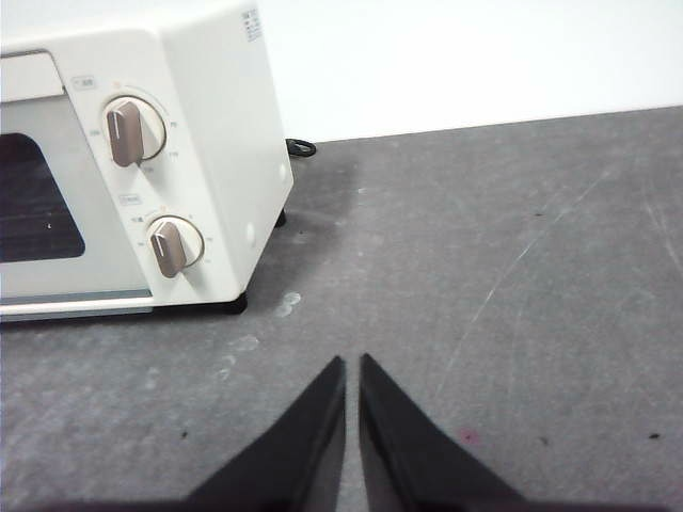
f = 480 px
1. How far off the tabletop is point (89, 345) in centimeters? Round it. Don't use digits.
Zero centimetres
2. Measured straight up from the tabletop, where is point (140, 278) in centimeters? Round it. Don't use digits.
Five centimetres
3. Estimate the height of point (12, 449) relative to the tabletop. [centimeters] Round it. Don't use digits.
Zero centimetres
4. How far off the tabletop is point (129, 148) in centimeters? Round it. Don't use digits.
Fifteen centimetres
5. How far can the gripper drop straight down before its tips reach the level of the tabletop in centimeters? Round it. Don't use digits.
Thirteen centimetres
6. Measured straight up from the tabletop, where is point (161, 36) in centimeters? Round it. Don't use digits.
Twenty centimetres
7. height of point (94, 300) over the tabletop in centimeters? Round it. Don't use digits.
Three centimetres
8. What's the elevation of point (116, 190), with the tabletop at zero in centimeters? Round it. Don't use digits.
Twelve centimetres
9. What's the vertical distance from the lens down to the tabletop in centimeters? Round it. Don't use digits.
Twenty-two centimetres
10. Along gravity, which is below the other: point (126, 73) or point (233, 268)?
Point (233, 268)
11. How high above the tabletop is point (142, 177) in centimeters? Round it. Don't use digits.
Twelve centimetres
